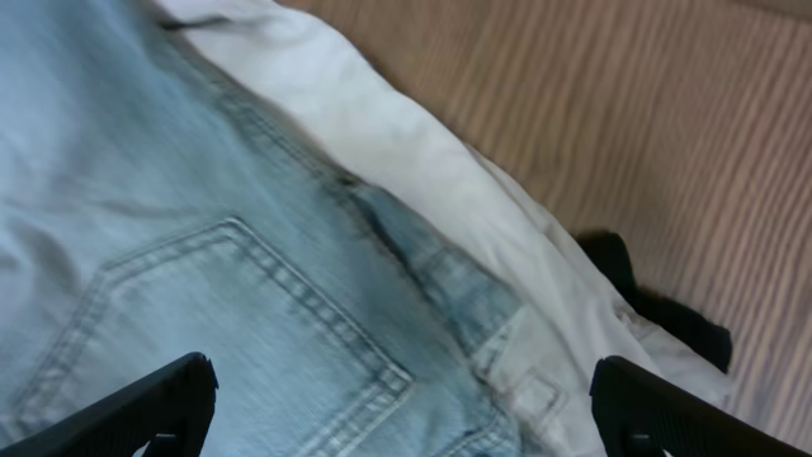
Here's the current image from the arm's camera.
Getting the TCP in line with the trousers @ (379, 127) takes 1.2 centimeters left and 3.0 centimeters up.
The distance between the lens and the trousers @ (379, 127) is 21.1 centimeters.
